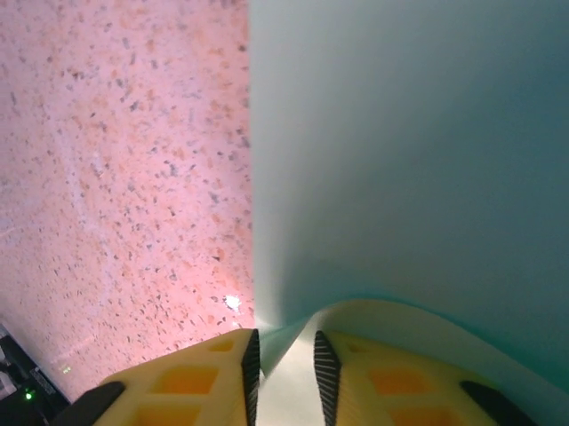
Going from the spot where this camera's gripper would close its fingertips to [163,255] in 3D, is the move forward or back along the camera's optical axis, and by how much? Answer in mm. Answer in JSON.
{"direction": "forward", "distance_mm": 32}

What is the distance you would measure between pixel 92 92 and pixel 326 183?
9.0 cm

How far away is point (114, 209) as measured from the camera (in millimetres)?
135

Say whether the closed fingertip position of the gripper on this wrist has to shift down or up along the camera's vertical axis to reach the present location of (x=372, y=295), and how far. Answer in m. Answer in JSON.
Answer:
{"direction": "up", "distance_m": 0.017}

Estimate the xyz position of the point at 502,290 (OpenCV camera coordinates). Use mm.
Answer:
(38, 13, 60)

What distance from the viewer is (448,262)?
64 millimetres

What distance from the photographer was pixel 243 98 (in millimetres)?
78

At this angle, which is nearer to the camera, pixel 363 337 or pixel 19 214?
pixel 363 337

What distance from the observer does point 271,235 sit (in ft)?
0.289

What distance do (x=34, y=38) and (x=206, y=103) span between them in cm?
8.8

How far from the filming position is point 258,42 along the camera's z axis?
71mm

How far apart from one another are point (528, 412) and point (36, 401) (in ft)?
1.454

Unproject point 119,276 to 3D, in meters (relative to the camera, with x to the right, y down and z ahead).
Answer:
(-0.075, 0.027, 0.156)

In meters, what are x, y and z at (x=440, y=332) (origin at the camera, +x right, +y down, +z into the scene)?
(0.031, 0.023, 0.068)

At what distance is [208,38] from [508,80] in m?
0.061

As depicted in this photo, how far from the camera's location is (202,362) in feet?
0.231

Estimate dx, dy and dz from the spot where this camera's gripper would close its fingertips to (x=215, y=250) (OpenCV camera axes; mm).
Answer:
(-23, -24, 12)

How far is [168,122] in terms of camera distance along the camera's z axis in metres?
0.097

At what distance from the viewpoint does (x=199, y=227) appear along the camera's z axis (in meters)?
0.106

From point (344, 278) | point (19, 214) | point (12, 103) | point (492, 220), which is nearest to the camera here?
point (492, 220)

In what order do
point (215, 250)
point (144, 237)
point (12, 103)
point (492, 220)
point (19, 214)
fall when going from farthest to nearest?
1. point (19, 214)
2. point (12, 103)
3. point (144, 237)
4. point (215, 250)
5. point (492, 220)

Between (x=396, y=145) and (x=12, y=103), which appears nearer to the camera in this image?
(x=396, y=145)

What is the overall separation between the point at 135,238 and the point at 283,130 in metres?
0.086

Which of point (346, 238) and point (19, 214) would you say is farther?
point (19, 214)

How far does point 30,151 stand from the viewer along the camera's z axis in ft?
0.539

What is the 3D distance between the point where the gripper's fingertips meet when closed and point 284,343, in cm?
0.5
